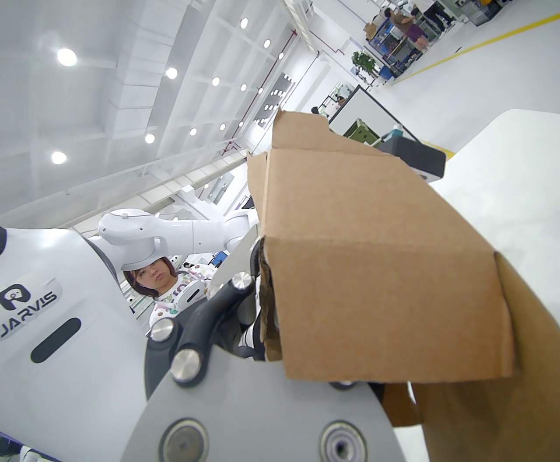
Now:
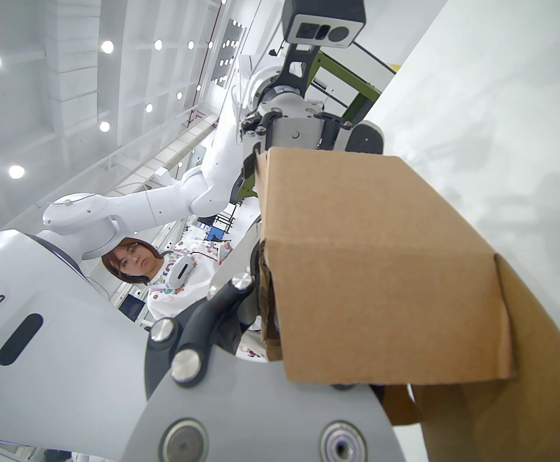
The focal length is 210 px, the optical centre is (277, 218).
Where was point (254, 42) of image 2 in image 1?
[299, 96]
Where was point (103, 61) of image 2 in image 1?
[165, 84]
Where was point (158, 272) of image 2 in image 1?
[169, 289]
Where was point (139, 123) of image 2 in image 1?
[181, 142]
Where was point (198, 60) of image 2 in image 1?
[246, 101]
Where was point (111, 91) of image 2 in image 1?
[165, 110]
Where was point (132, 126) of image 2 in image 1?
[174, 144]
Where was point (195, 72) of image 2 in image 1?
[241, 110]
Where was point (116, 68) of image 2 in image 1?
[174, 92]
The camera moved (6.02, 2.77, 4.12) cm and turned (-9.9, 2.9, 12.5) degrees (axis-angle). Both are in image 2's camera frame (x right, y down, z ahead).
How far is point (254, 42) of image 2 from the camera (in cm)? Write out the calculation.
Match in image 1: (299, 96)
Lens distortion: too large to triangulate
Depth by eye ≈ 488.5 cm
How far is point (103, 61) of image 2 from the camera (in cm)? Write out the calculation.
Match in image 1: (165, 84)
Lens distortion: too large to triangulate
Depth by eye ≈ 351.6 cm
